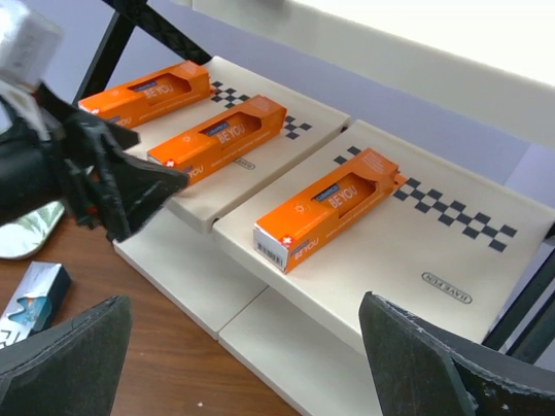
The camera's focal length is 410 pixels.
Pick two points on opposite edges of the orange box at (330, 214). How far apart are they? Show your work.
Physical span ≈ 4.8 cm
Edge pixels: (311, 186), (342, 230)
Span in the image = √((342 − 311)² + (230 − 186)²) = 54 px
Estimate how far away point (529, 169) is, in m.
0.653
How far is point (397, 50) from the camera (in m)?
0.160
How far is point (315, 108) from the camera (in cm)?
49.3
